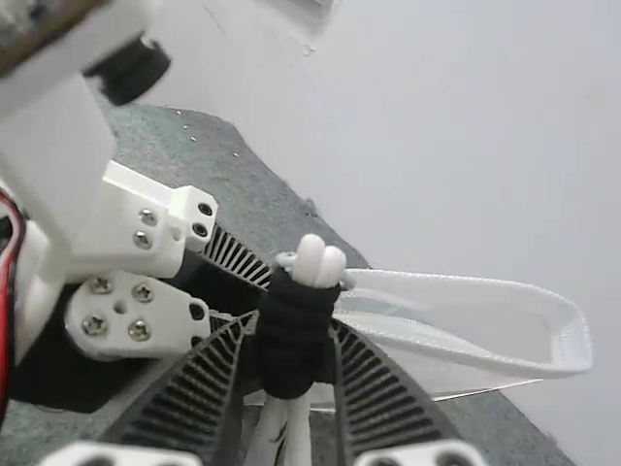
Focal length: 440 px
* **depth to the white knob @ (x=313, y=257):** 4.5 inches
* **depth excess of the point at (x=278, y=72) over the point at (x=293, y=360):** 20.4 inches
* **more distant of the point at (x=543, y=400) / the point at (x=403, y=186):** The point at (x=403, y=186)
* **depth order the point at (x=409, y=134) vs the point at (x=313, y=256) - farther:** The point at (x=409, y=134)
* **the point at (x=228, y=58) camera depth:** 27.4 inches
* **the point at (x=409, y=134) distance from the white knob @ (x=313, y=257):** 16.8 inches
